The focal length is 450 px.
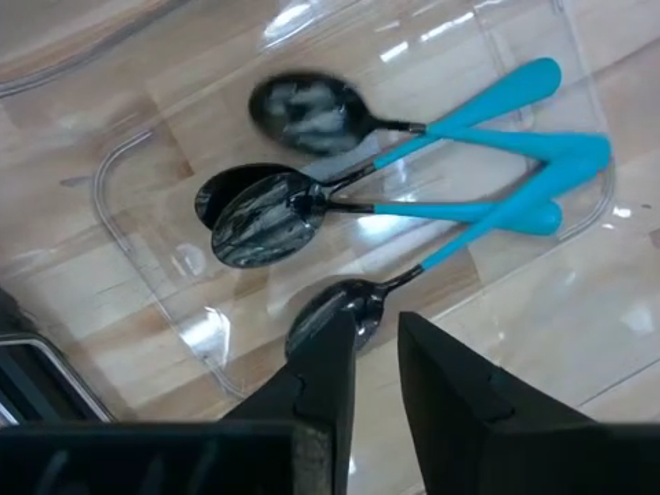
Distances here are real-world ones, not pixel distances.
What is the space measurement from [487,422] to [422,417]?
0.029m

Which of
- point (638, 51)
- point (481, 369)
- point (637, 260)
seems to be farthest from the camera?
point (637, 260)

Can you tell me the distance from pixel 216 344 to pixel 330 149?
0.109 m

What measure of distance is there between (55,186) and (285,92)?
0.348 feet

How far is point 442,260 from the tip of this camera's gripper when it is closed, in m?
0.123

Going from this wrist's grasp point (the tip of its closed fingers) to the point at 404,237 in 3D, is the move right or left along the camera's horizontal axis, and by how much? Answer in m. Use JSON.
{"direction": "right", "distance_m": 0.025}

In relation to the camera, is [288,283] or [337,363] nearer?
[337,363]

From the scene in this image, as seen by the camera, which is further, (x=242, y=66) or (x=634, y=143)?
(x=634, y=143)

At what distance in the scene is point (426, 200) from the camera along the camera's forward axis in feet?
0.700

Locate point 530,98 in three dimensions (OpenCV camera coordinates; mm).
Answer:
(92, -68, 202)

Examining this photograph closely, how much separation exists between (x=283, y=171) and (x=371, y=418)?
144 mm

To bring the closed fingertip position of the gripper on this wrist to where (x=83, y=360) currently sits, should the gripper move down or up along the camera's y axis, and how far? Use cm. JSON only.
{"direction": "down", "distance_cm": 3.4}

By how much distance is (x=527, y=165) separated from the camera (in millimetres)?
216

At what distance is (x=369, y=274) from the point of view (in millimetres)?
221

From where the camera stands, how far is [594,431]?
38 mm

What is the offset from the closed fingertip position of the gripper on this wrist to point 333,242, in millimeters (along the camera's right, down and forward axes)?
(-10, -22, 105)

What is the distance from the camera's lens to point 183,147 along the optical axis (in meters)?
0.194

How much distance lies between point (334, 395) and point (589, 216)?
0.705 ft

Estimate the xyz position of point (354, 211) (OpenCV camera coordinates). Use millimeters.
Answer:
(11, -17, 207)

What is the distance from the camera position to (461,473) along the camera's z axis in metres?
0.066

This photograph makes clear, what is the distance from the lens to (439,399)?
75mm

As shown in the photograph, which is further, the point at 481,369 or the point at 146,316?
the point at 146,316

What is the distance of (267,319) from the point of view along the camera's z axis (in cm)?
22.0

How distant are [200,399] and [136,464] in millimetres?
206

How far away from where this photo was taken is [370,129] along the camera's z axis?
0.655ft

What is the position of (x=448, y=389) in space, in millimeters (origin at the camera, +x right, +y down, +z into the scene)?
(19, 22, 70)

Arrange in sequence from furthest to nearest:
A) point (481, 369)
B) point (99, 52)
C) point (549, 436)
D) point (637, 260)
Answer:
point (637, 260) → point (99, 52) → point (481, 369) → point (549, 436)
